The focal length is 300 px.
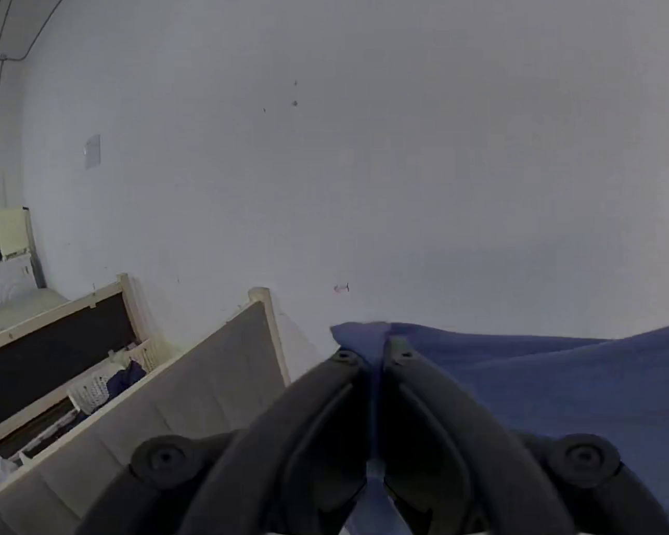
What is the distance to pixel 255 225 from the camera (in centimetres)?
90.6

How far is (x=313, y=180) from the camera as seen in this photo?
0.791 m

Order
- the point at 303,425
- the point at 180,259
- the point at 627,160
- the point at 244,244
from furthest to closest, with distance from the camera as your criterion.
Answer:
the point at 180,259
the point at 244,244
the point at 627,160
the point at 303,425

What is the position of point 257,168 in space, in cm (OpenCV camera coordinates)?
(-23.7, -29.0, 84.0)

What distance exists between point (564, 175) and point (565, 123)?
5.26 inches

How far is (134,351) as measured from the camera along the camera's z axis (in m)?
1.247

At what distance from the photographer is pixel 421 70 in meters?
0.588

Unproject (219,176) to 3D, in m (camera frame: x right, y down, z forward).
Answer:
(-0.385, -0.284, 0.899)

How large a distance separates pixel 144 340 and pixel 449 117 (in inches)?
65.68

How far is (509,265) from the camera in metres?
0.681

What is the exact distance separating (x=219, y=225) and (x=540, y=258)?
0.984 metres

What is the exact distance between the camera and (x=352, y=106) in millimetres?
683

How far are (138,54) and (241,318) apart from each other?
1.182m

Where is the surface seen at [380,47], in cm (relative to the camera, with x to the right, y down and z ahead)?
(10.2, -55.5, 59.9)

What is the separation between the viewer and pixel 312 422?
7.1cm

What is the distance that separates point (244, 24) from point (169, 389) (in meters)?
1.034

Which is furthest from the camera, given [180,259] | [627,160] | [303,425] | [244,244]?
[180,259]

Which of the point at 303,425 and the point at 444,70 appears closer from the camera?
the point at 303,425

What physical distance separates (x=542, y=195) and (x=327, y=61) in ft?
2.186

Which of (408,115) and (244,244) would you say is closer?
(408,115)

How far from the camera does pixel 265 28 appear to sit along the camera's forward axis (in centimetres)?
67.9

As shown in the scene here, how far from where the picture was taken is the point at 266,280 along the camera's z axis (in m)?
0.959

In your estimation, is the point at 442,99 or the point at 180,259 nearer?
the point at 442,99
